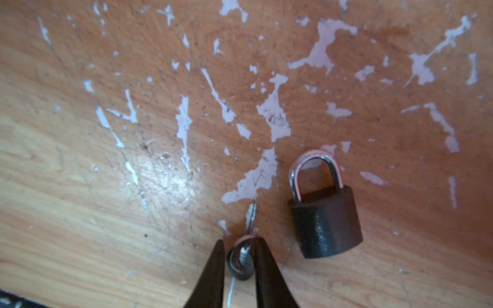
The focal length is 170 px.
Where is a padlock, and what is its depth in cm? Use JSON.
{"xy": [324, 212], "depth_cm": 8.5}
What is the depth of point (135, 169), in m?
0.10
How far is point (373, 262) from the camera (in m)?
0.10
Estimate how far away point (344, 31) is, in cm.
8.8
